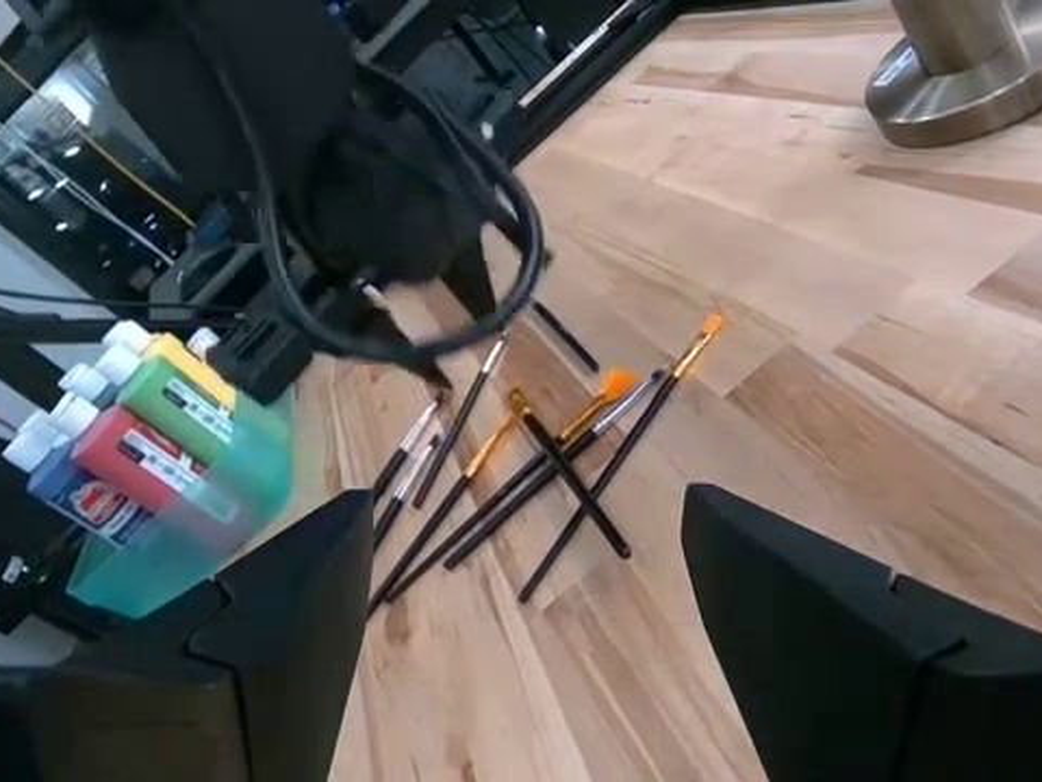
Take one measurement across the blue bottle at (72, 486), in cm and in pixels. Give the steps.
Real size ~ 11.1 cm
Edge pixels: (18, 437), (129, 538)
Size in pixels = sqrt((129 - 18)**2 + (538 - 437)**2) = 150 px
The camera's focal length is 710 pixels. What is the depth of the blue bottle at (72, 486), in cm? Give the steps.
Depth = focal length * real size / size in pixels = 710 * 11.1 / 150 = 52.5 cm
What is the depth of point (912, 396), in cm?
25.8
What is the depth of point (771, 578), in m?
0.080
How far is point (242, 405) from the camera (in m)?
0.591
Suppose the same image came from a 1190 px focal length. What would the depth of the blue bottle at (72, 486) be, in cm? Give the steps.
Depth = focal length * real size / size in pixels = 1190 * 11.1 / 150 = 88.1 cm
